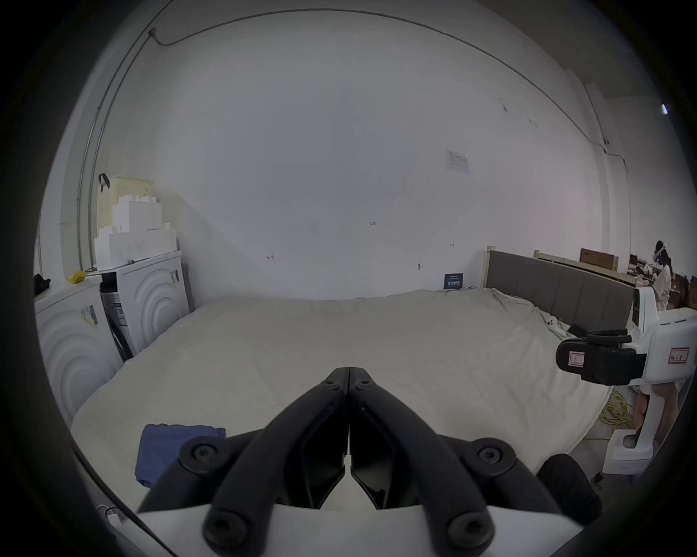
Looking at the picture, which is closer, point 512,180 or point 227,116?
point 227,116

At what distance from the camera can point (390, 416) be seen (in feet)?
0.21

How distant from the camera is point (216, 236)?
3.762ft

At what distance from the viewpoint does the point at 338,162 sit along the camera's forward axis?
1.16m

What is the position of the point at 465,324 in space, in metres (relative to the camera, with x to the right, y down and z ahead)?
(0.544, 0.210, 0.849)

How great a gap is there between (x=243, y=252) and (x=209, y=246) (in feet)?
0.85

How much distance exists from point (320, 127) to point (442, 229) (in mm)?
1081

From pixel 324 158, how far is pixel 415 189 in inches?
24.85

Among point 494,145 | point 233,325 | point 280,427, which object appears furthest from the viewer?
point 494,145

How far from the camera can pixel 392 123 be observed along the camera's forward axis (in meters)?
1.12

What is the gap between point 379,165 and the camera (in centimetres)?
119.1

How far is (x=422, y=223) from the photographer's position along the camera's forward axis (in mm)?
1319

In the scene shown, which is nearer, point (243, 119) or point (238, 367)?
point (238, 367)

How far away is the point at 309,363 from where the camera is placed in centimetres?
61.6

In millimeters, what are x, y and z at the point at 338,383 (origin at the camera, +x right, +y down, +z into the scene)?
(-5, 49, 89)

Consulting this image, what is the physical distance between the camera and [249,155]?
3.475ft

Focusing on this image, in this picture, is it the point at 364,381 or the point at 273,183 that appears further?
the point at 273,183

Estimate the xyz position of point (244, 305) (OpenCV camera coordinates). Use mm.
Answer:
(-601, 152, 1080)

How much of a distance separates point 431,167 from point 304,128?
0.90m

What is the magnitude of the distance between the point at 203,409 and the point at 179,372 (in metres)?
0.21

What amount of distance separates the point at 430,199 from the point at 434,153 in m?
0.36

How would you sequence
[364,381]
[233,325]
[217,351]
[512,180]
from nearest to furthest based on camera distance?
1. [364,381]
2. [217,351]
3. [233,325]
4. [512,180]

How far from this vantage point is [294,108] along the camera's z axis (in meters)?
1.02
